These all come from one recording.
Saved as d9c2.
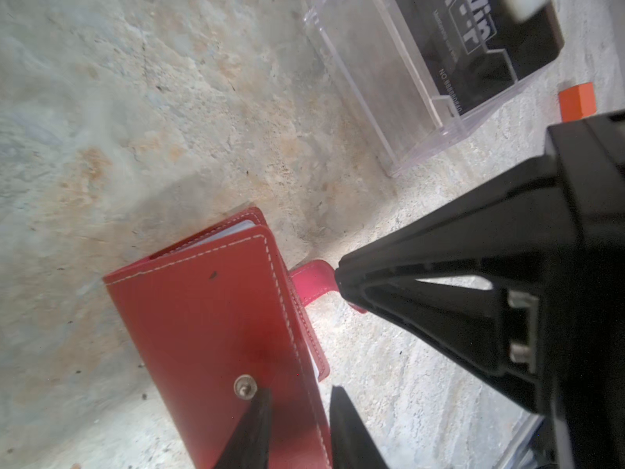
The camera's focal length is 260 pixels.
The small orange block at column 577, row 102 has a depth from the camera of 0.292 m.
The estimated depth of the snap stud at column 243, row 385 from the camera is 0.092 m.
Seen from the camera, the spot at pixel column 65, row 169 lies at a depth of 0.110 m.
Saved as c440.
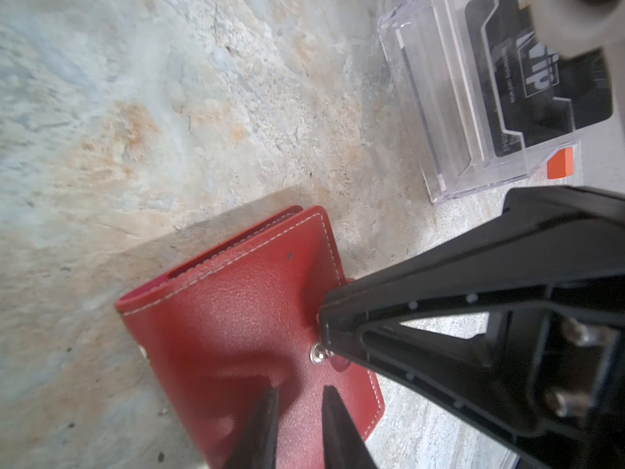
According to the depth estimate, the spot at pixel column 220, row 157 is 0.100 m from the camera.
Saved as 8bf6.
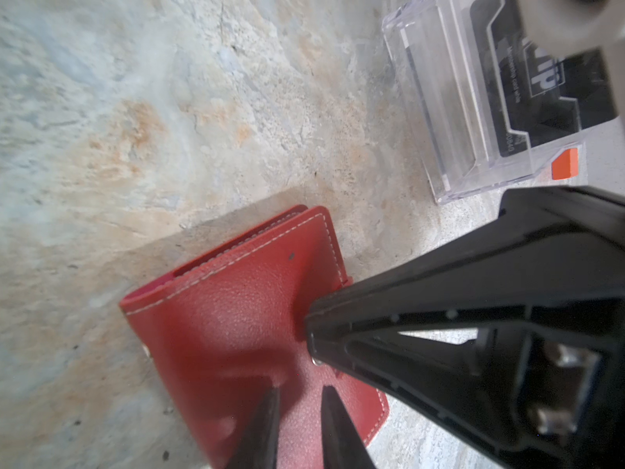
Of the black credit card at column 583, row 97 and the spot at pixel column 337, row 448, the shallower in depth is the spot at pixel column 337, row 448.
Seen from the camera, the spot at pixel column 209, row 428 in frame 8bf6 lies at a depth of 0.089 m.
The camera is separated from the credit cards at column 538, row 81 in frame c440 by 0.158 m.
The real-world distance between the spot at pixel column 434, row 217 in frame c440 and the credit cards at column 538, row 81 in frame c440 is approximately 0.086 m.
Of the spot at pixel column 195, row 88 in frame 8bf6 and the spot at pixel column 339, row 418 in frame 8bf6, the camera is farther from the spot at pixel column 195, row 88 in frame 8bf6.
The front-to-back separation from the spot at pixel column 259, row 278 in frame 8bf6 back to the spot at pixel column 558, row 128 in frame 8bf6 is 0.062 m.
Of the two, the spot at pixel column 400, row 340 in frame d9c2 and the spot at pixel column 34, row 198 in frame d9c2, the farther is the spot at pixel column 400, row 340 in frame d9c2.
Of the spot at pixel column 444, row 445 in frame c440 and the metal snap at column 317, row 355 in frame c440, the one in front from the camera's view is the metal snap at column 317, row 355 in frame c440.
